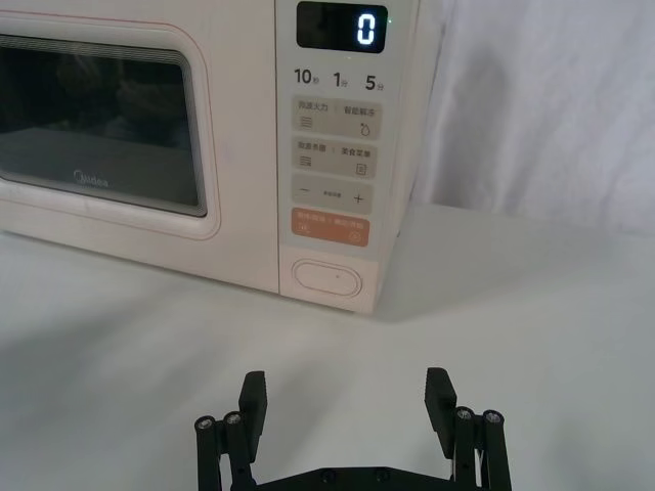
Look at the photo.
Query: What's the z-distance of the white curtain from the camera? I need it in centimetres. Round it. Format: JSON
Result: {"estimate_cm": 52}
